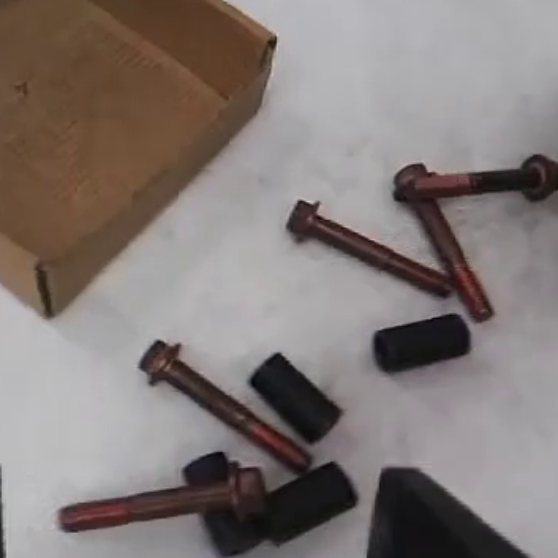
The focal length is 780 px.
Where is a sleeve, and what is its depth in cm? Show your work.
Location: (419, 345)
Edge pixels: (373, 354), (470, 332)
Span in the image = √((470 − 373)² + (354 − 332)²) = 99 px
Actual span ≈ 3.8 cm
Depth = focal length × actual span ÷ span in the image = 780 × 3.8 ÷ 99 = 29.9 cm
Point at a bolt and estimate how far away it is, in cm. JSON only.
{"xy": [218, 402], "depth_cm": 28.9}
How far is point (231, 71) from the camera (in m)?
0.356
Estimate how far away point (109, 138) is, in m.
0.352
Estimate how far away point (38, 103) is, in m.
0.360
